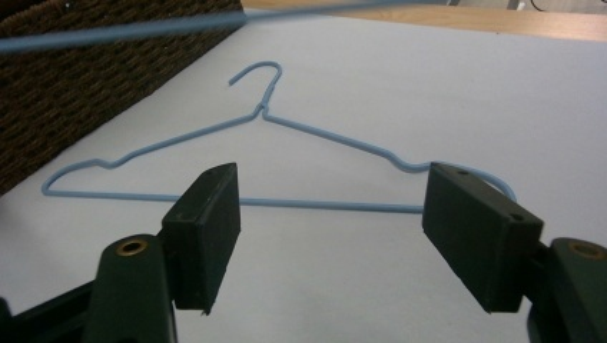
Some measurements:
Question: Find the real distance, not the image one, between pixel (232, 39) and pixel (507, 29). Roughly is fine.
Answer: Somewhere around 34 centimetres.

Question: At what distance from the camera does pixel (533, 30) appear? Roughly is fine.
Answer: Estimated at 34 centimetres.

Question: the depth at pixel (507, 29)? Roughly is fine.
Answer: Its depth is about 36 centimetres.

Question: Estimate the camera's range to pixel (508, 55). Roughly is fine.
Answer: Somewhere near 29 centimetres.

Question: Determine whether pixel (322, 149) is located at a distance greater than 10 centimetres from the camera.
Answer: Yes.

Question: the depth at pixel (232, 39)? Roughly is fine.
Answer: Somewhere near 43 centimetres.

